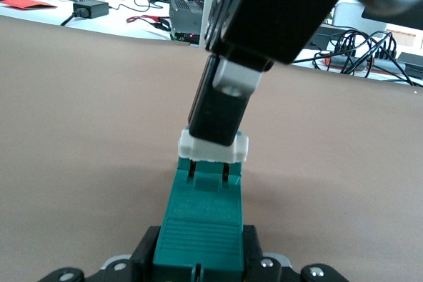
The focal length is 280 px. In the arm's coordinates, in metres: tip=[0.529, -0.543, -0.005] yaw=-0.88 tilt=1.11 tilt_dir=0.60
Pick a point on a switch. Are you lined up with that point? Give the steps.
Switch: pixel (201, 220)
Where the gripper would land if lowered vertically: (201, 241)
Error right in the picture ≈ -0.004 m
Error up in the picture ≈ -0.007 m, after correcting for the viewing angle (in raw pixels, the point is above the landing spot)
Picture right, in the arm's axes = (cos(yaw), sin(yaw)) = (cos(-0.88), sin(-0.88)) = (0.637, -0.771)
Picture up, in the arm's axes = (-sin(yaw), cos(yaw)) = (0.771, 0.637)
Move = error right · picture right + error up · picture up = -0.004 · (0.637, -0.771) + (-0.007) · (0.771, 0.637) = (-0.008, -0.001) m
New position = tip + move = (0.529, -0.543) + (-0.008, -0.001) = (0.521, -0.544) m
Length of the move = √((-0.008)² + (-0.001)²) = 0.008 m
Lined up (within 0.02 m)? 0.008 < 0.02, so yes
